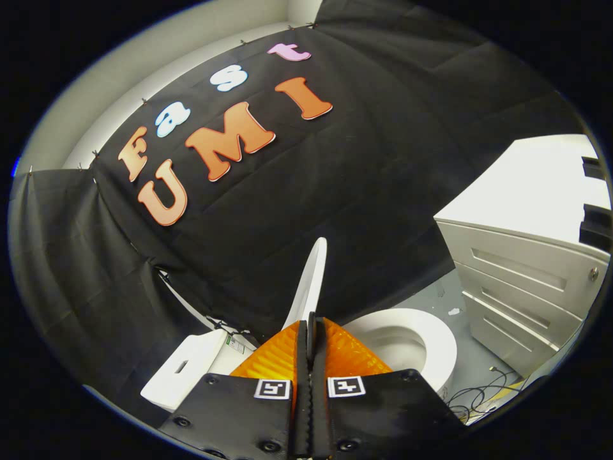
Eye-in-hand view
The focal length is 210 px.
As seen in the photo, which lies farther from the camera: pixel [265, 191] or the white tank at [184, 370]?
pixel [265, 191]
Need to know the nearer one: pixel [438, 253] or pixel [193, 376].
pixel [193, 376]
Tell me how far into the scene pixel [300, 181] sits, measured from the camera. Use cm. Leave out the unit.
85.8
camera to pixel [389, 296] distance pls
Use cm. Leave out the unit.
99.3
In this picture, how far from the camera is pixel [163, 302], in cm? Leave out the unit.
87.5
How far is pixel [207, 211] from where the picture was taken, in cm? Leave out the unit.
90.0
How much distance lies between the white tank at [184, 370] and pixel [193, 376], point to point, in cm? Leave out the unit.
6.7
